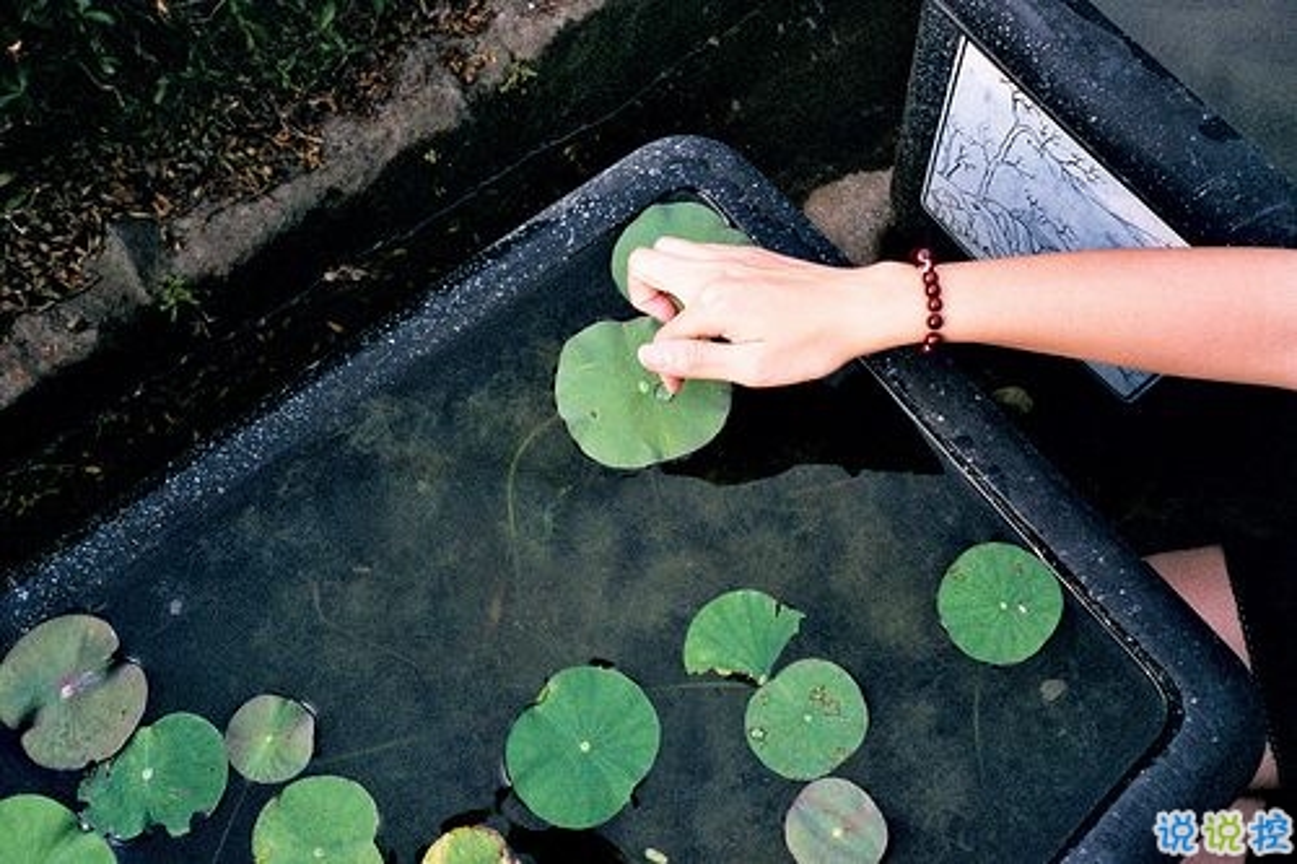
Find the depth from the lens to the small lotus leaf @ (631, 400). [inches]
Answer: Roughly 53.9 in from the viewpoint.
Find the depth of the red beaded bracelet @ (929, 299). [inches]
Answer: Roughly 53.0 in from the viewpoint.
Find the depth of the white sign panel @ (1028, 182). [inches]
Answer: Roughly 57.2 in from the viewpoint.
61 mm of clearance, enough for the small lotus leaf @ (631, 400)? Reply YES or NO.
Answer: NO.
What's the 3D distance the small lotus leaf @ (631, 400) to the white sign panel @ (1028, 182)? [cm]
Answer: Just about 31.3 cm.
